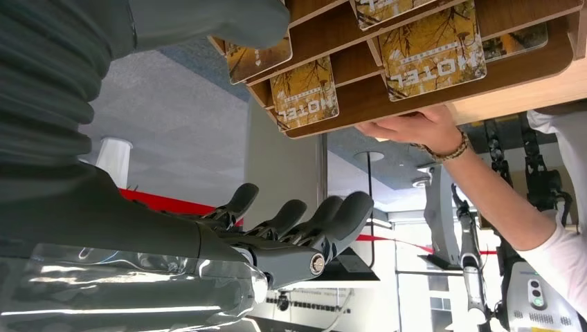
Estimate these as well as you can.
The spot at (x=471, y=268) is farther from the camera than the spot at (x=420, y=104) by 55.5 inches.
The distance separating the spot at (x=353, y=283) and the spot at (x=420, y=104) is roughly 24.3 inches.
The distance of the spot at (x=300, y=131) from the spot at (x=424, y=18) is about 4.4 inches.
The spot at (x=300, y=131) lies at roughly 9.5 inches from the camera.
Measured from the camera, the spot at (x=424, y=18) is 6.8 inches away.
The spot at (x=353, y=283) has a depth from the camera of 28.4 inches.
